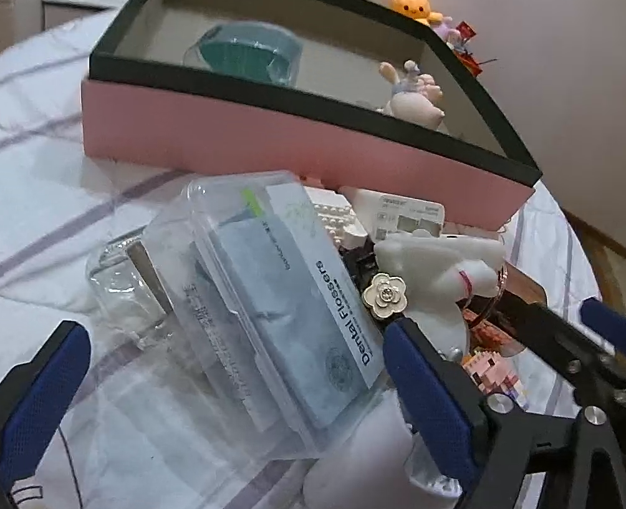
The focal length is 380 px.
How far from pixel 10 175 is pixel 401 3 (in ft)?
4.115

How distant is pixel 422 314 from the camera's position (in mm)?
146

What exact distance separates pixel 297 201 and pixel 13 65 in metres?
0.226

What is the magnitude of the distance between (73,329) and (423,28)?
418mm

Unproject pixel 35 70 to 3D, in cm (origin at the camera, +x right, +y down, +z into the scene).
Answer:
(-17.7, -12.0, 18.1)

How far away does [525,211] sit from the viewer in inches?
12.09

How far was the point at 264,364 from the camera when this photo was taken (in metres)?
0.112

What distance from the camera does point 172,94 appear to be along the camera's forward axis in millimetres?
149

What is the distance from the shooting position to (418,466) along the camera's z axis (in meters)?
0.094

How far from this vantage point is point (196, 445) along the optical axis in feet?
0.384

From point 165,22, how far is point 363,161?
218mm

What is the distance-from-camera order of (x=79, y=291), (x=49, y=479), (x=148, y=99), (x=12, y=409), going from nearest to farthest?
(x=12, y=409) → (x=49, y=479) → (x=79, y=291) → (x=148, y=99)

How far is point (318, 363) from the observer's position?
0.391ft

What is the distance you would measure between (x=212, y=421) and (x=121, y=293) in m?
0.061

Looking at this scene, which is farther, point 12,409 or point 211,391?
point 211,391

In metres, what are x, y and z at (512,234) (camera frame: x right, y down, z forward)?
(0.159, -0.012, 0.274)

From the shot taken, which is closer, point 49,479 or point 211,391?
point 49,479

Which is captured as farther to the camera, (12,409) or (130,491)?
(130,491)

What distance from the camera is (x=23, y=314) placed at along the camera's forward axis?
0.112 metres

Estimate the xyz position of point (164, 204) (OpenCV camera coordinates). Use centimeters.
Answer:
(-6.9, -2.3, 16.9)

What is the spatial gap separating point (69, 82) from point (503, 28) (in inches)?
61.83

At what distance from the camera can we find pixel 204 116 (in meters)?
0.161

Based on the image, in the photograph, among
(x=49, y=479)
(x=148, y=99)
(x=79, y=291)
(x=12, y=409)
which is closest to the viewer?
(x=12, y=409)
